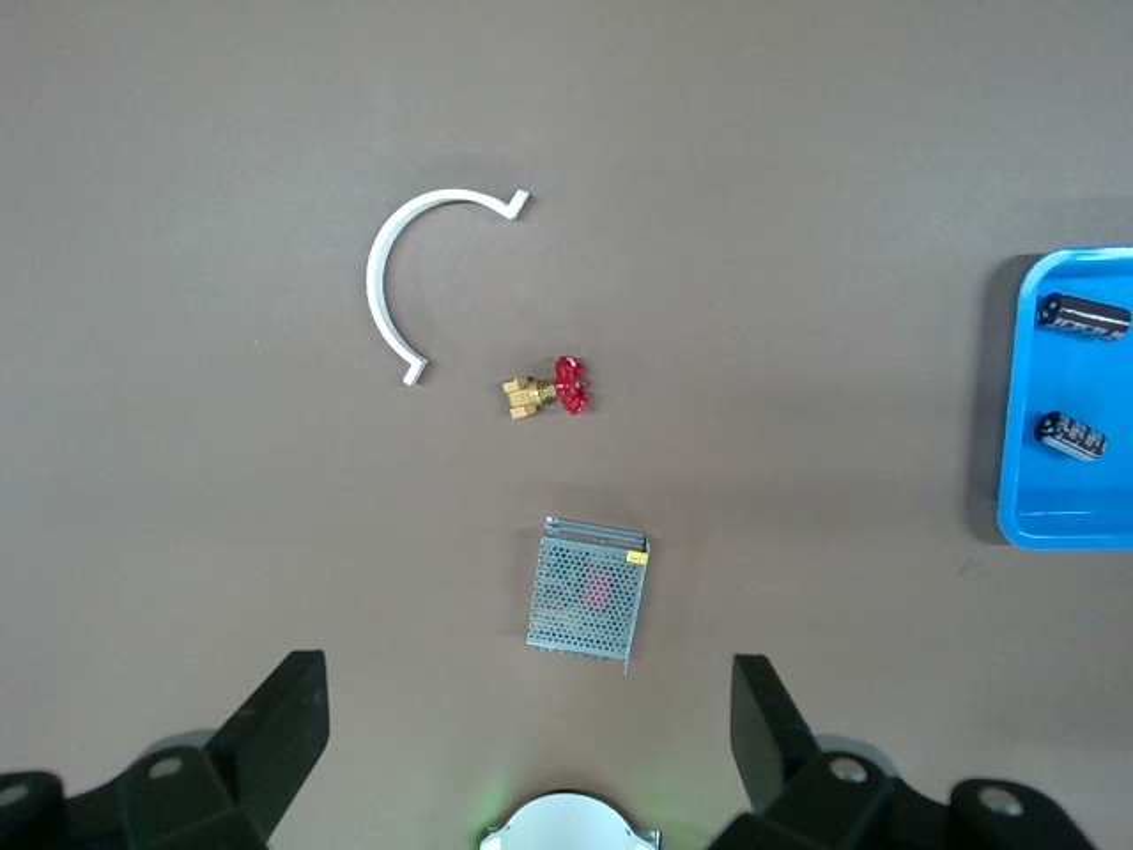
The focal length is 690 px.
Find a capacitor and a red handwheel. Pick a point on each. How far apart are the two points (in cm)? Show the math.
Capacitor: at (1071, 314), depth ≈ 57.1 cm
Red handwheel: at (572, 381), depth ≈ 59.3 cm
Difference in the image plane ≈ 42.3 cm
Depth difference = 59.3 − 57.1 = 2.2 cm
Total distance = √(difference in the image plane² + depth difference²) = √(42.3² + 2.2²) = 42.4 cm
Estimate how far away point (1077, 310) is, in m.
0.570
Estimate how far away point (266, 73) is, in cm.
59.5
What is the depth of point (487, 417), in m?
0.646
